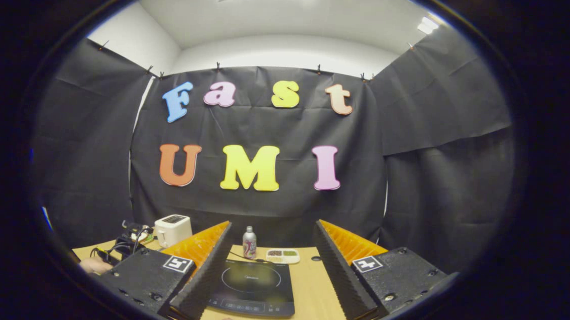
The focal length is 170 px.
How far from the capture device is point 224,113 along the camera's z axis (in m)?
1.059

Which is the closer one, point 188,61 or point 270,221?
point 270,221

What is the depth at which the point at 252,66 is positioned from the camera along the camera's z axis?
1.183 m

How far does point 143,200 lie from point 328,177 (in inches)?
54.16

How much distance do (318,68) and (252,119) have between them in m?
0.815

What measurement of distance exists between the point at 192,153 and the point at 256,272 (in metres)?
0.899

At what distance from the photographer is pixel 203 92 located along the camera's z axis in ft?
3.542

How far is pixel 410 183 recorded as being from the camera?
74.2 cm

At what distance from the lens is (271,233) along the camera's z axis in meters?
0.923

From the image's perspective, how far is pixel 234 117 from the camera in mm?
1062

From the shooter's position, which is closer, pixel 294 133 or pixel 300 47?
pixel 294 133

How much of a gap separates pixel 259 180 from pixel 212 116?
0.618m

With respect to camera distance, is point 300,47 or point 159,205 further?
point 300,47

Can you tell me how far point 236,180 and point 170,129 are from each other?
69.1cm

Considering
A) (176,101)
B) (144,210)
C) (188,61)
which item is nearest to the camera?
(144,210)

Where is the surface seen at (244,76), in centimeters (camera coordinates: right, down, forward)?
(-31.6, -78.7, 114.5)

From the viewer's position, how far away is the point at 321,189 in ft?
3.220

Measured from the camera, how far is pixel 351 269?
0.067 metres

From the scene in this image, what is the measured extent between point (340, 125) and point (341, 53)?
1.736 m

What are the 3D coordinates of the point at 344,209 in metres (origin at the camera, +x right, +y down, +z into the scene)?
(0.397, 0.368, 0.969)

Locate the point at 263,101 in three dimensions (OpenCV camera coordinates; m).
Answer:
(-0.151, -0.493, 1.116)

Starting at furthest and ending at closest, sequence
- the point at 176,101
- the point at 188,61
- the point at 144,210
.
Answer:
the point at 188,61
the point at 176,101
the point at 144,210

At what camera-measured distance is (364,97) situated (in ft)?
3.675
